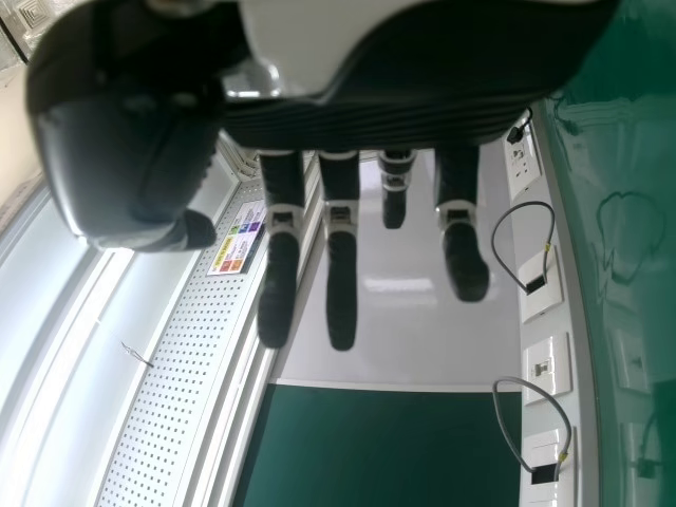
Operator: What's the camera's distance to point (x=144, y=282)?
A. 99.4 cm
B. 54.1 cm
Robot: A. 99.4 cm
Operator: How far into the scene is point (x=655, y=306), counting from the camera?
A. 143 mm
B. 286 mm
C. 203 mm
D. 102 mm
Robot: B. 286 mm
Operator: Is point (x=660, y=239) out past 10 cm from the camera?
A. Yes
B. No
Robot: A. Yes
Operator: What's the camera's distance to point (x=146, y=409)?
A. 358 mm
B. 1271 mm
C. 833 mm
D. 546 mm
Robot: C. 833 mm
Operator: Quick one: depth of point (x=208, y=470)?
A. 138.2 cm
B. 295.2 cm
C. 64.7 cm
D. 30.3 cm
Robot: C. 64.7 cm
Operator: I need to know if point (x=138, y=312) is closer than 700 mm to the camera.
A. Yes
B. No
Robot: B. No
